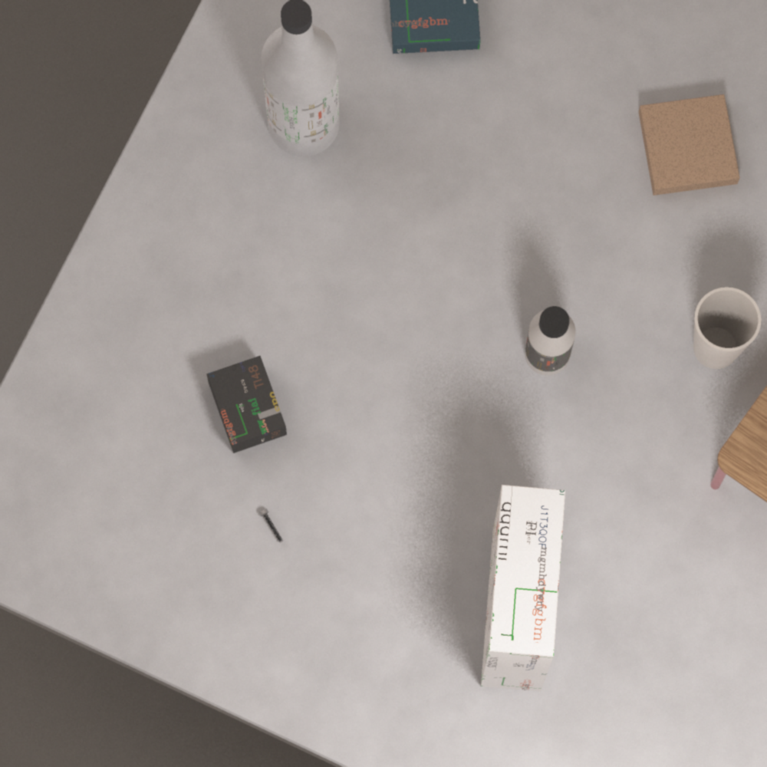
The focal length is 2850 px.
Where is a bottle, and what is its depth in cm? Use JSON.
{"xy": [550, 340], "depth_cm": 285.7}
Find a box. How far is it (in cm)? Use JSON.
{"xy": [523, 587], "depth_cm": 268.1}
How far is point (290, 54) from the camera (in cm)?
279.7
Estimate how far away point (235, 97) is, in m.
3.03
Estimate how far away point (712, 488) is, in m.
2.92
